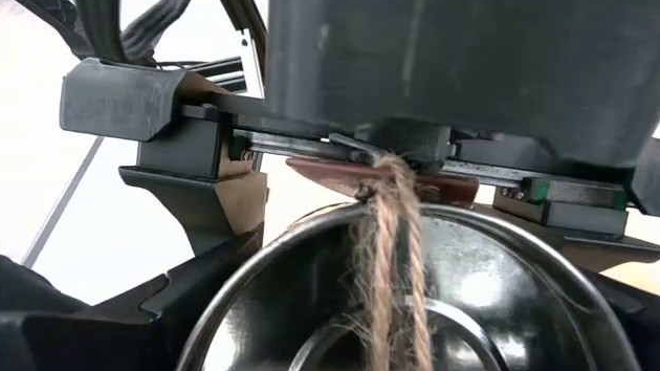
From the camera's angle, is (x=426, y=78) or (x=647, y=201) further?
(x=647, y=201)

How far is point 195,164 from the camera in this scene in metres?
0.090

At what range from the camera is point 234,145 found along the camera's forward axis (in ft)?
0.318

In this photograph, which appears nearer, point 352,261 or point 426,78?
point 426,78

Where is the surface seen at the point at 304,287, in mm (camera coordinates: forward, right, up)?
(80, -6, -24)

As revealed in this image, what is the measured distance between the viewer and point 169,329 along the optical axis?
61 millimetres

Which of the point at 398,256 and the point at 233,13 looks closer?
the point at 398,256

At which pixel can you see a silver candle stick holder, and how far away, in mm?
(435, 300), 79 mm

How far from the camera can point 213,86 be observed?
0.319 ft

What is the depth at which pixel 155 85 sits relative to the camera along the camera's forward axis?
0.087m

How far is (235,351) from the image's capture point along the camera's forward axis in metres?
0.078

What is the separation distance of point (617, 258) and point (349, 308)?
77mm

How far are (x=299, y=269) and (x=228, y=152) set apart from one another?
0.128 feet

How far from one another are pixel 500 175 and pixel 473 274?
38mm

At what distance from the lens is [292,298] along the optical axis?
8.1cm

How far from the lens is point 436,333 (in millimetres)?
79

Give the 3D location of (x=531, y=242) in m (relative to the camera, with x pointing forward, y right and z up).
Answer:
(0.071, 0.042, -0.012)

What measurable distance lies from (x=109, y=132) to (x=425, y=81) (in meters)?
0.082
